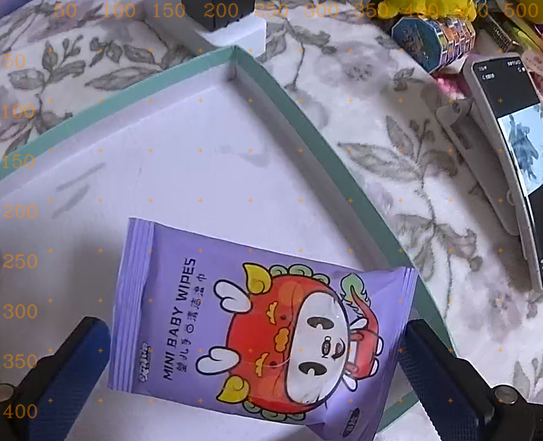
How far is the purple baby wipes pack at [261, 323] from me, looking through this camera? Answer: 9.8 cm
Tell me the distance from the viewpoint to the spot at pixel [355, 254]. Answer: 19.2 cm
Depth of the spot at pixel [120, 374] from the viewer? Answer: 9.8 cm
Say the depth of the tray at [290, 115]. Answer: 20.1 cm
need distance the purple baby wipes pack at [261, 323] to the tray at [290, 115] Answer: 13.9 cm
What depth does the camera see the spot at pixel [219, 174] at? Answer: 20.4 cm
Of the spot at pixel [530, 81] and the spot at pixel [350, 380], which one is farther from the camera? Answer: The spot at pixel [530, 81]
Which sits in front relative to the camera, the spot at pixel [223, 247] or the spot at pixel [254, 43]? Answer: The spot at pixel [223, 247]
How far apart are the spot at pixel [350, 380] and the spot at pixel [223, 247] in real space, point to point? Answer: 5.8 cm
